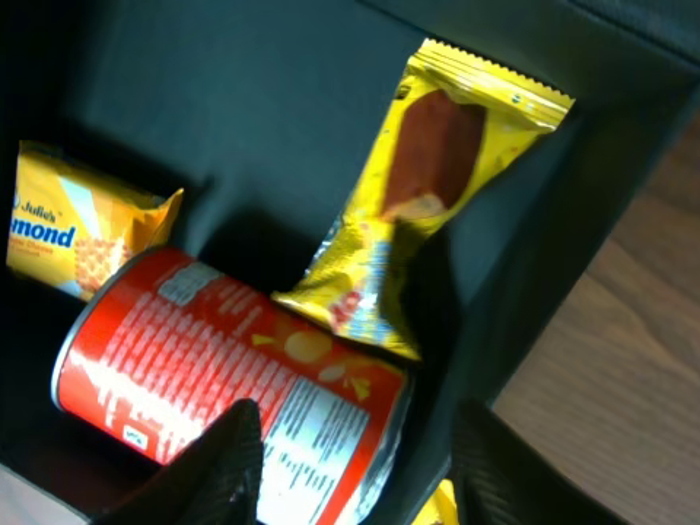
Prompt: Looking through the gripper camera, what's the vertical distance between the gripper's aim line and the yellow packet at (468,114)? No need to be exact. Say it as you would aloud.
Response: up by fifty-two millimetres

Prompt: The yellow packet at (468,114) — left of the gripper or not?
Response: no

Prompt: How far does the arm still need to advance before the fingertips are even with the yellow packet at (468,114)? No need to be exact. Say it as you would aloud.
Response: seventy-nine millimetres

